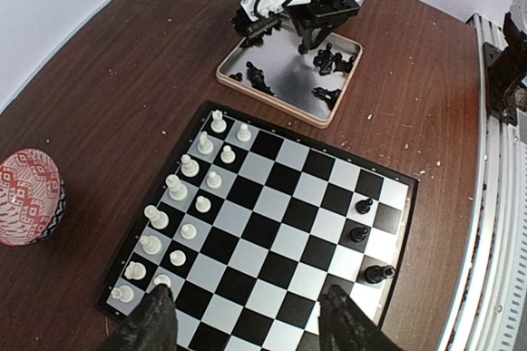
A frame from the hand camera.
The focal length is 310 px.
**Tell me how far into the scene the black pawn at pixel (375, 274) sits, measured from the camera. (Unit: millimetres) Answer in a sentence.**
Its depth is about 268 mm.

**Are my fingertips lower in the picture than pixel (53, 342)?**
No.

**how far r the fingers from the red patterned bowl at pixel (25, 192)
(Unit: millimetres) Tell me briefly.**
365 mm in a straight line.

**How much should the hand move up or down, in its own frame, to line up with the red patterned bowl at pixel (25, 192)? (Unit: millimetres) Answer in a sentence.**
The gripper should go 105 mm down.

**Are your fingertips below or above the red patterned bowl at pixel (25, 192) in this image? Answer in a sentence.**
In the image, the fingertips are below the red patterned bowl at pixel (25, 192).

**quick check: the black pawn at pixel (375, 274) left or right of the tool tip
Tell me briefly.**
Right.

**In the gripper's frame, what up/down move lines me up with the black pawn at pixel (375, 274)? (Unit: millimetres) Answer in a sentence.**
Shift 144 mm down.

